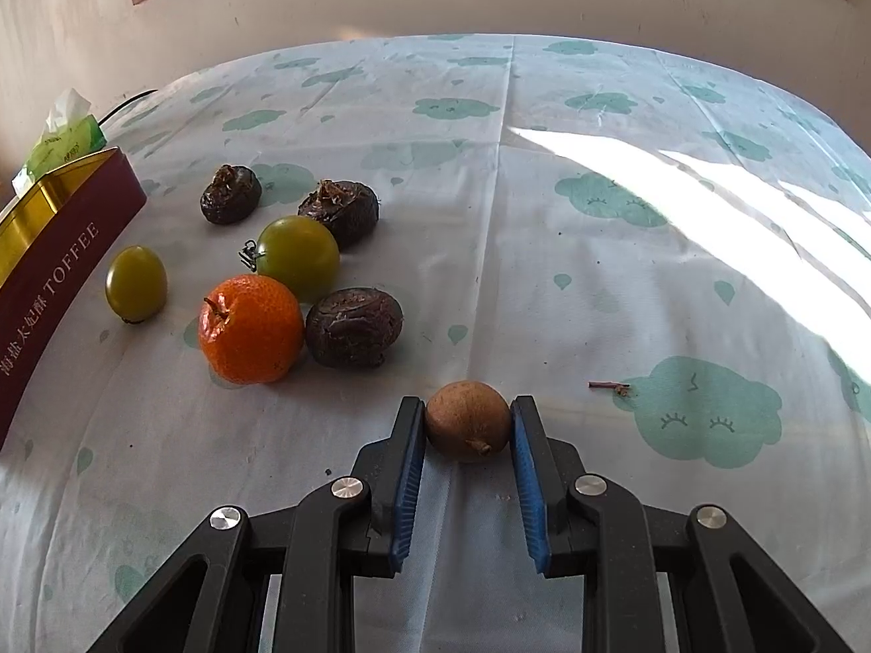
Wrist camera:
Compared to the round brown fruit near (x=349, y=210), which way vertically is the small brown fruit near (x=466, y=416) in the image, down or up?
down
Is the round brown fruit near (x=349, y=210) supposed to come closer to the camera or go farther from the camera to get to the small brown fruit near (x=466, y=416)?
closer
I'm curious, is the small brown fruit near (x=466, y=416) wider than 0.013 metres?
yes
